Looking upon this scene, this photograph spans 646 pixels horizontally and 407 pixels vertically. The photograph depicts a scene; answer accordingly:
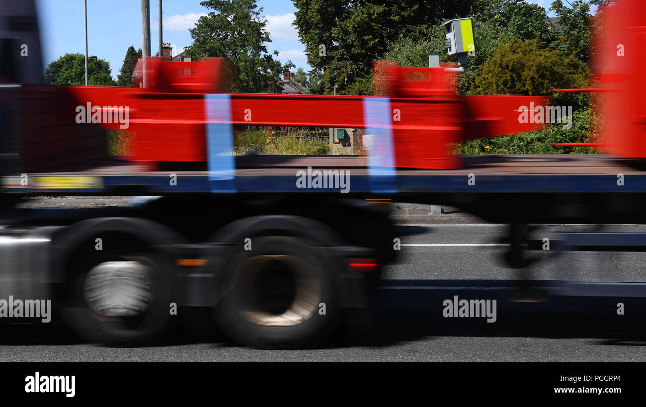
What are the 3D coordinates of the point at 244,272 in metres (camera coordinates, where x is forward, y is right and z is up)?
(4.95, -0.57, -0.50)

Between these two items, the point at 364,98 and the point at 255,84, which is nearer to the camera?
the point at 364,98

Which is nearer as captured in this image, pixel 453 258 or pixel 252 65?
pixel 453 258

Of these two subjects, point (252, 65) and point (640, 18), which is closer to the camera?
point (640, 18)

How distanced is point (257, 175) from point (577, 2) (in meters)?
26.2

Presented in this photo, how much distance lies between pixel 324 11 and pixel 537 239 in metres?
40.4

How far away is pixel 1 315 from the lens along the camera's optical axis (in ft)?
16.9

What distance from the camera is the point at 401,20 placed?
4181 cm

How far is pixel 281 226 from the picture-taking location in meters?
4.90

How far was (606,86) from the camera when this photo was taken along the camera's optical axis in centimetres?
512

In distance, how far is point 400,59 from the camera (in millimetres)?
33656

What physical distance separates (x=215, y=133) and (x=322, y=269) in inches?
49.6

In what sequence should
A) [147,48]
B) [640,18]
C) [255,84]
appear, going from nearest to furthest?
[640,18] → [147,48] → [255,84]

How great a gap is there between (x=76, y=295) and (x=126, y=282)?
412mm

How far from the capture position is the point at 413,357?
16.6ft

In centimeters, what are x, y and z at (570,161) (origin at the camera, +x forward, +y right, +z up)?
(582, 212, 36)

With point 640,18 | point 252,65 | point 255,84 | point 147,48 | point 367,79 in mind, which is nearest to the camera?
point 640,18

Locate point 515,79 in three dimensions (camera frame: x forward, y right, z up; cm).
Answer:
(1450, 410, 264)

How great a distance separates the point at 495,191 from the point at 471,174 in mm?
208

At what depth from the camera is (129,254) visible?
500cm

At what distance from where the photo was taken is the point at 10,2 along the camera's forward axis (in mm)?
5281

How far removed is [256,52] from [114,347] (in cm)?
2714

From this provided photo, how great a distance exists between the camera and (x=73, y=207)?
17.1 feet
